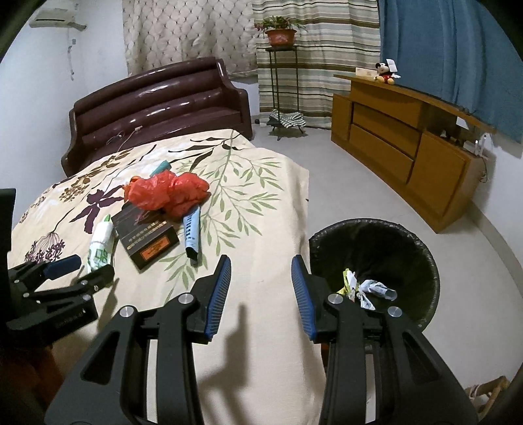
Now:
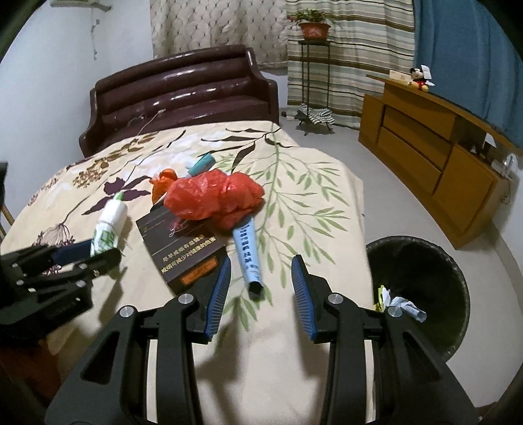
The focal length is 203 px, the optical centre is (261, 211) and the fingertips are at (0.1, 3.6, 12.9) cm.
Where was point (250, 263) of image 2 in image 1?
[189, 236]
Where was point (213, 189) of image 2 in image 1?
[163, 184]
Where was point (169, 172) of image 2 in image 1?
[136, 178]
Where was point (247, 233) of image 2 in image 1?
[192, 217]
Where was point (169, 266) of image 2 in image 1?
[132, 244]
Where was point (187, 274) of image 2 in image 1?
[145, 249]
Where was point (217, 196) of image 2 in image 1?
[165, 189]
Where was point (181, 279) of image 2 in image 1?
[141, 254]
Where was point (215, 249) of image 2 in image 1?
[165, 229]
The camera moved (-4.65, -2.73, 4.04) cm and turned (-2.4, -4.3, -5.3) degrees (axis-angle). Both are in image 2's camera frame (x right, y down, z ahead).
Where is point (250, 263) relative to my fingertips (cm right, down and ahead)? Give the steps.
Match in image 1: (189, 236)
Lens distortion: too large to triangulate
Estimated depth ≈ 14.0 cm
Right of the camera = (x − centre x) × depth / focal length = (250 − 261) × 14.0 / 203 = -0.8 cm
Down from the camera = (y − centre y) × depth / focal length = (263 − 211) × 14.0 / 203 = 3.6 cm
From the fingertips = (right, down, depth) − fingertips = (-0.8, 3.6, 14.0) − (0.1, 3.6, 12.9) = (-0.9, 0.0, 1.1) cm
Between the fingers? maybe
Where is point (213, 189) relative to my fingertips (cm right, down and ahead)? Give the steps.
Match in image 1: (163, 184)
Lens distortion: too large to triangulate
Estimated depth ≈ 15.5 cm
Right of the camera = (x − centre x) × depth / focal length = (213 − 261) × 15.5 / 203 = -3.7 cm
Down from the camera = (y − centre y) × depth / focal length = (189 − 211) × 15.5 / 203 = -1.7 cm
From the fingertips = (right, down, depth) − fingertips = (-3.7, -1.7, 15.5) − (0.1, 3.6, 12.9) = (-3.8, -5.3, 2.6) cm
Between the fingers? no
